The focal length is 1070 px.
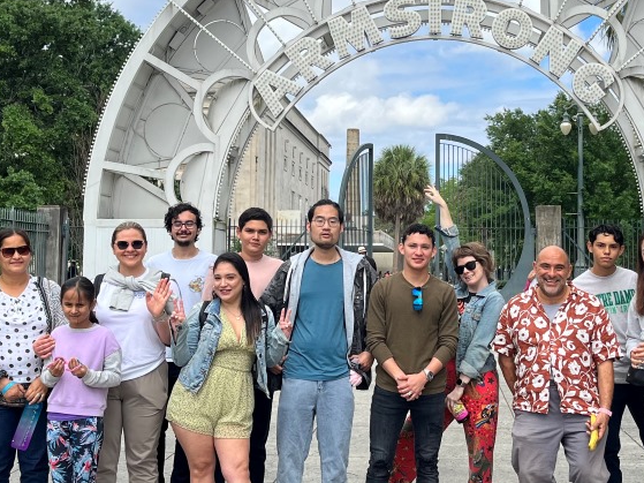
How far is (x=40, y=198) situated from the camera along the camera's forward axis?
32.4m

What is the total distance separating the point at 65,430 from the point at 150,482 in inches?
22.2

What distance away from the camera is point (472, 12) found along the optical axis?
1392cm

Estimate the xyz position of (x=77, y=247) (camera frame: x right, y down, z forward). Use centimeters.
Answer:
(-475, 9, 2142)

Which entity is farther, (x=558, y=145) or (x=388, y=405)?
(x=558, y=145)

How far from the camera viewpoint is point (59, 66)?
1335 inches

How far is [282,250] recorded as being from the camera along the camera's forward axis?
44.3 feet

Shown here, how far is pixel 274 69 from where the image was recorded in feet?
47.3

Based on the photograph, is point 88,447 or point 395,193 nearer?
point 88,447

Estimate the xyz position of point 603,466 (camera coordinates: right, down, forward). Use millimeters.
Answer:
(1445, 1153, 5482)

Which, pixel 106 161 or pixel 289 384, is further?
pixel 106 161

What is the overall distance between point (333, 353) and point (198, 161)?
377 inches

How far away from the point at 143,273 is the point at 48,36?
96.4 feet

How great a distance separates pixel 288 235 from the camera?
20.0 meters

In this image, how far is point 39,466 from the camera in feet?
18.7

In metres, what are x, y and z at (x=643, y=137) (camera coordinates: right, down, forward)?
(4.27, -1.38, 13.93)

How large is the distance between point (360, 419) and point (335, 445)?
16.2ft

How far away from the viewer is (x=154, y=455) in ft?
19.1

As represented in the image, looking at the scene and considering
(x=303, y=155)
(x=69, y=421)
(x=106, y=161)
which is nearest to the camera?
(x=69, y=421)

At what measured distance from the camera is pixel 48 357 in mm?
5492

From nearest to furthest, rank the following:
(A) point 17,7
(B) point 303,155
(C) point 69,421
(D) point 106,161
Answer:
(C) point 69,421 → (D) point 106,161 → (A) point 17,7 → (B) point 303,155

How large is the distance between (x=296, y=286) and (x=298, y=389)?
0.53m

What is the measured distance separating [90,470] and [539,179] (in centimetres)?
3118
